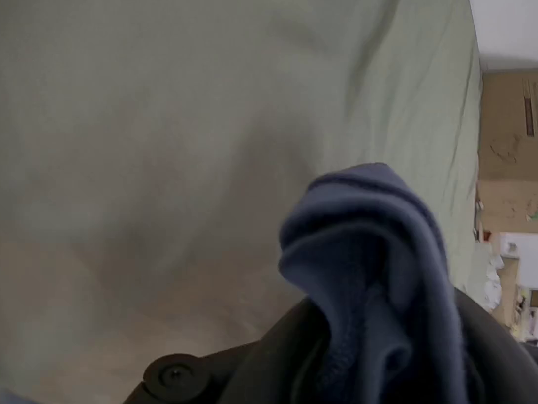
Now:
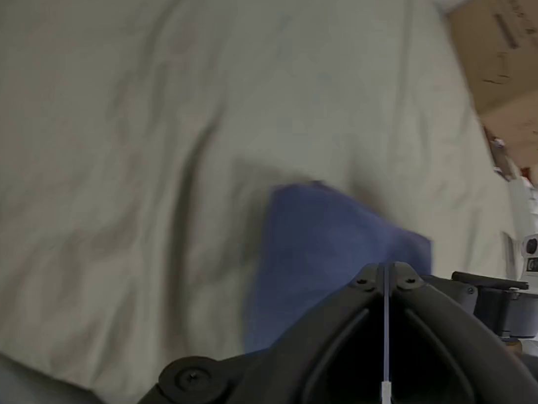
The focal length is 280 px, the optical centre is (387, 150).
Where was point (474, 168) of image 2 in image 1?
[464, 228]
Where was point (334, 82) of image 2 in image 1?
[427, 149]
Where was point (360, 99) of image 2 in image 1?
[434, 167]
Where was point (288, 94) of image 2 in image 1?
[406, 160]
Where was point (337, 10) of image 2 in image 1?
[439, 72]
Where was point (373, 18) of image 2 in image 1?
[453, 83]
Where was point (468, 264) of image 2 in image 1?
hidden
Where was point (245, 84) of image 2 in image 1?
[389, 148]
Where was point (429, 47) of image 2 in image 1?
[470, 112]
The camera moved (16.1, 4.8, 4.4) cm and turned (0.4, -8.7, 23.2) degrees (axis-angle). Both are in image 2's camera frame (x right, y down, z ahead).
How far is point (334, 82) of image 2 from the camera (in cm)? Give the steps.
Same point in image 1: (427, 149)
Lens distortion: small
Corrected for the turn = (427, 149) rotated by (-0.4, 8.7, -23.2) degrees = (467, 126)
Parallax in x = 467 - 334 = 133 px
Pixels from centre = 467 - 387 = 80 px
Depth = (focal length * move right - pixels from centre * move ahead) / parallax = (280 * 16.1 - 80 * 4.4) / 133 = (4508 - 352) / 133 = 4156 / 133 = 31.2 cm
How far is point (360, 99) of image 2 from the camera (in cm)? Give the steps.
Same point in image 1: (434, 167)
Lens distortion: small
Corrected for the turn = (434, 167) rotated by (-0.4, 8.7, -23.2) degrees = (482, 140)
Parallax in x = 482 - 360 = 122 px
Pixels from centre = 482 - 387 = 95 px
Depth = (focal length * move right - pixels from centre * move ahead) / parallax = (280 * 16.1 - 95 * 4.4) / 122 = (4508 - 418) / 122 = 4090 / 122 = 33.5 cm
